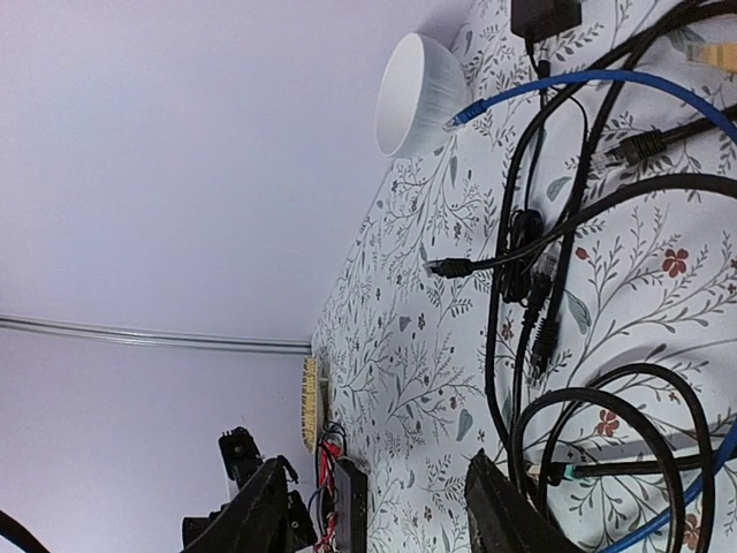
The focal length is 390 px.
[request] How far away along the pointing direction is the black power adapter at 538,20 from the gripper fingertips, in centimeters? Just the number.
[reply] 19.5
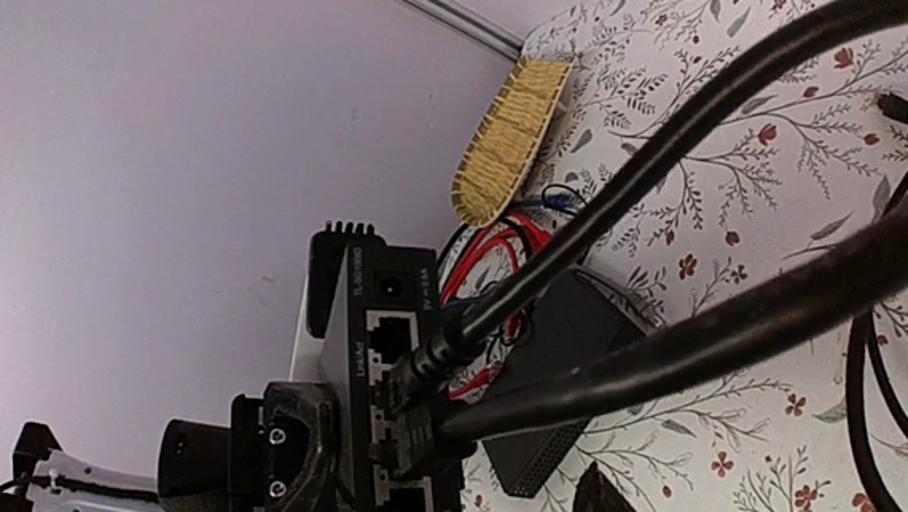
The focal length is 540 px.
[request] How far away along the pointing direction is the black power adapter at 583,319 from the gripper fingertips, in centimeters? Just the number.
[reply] 25.4
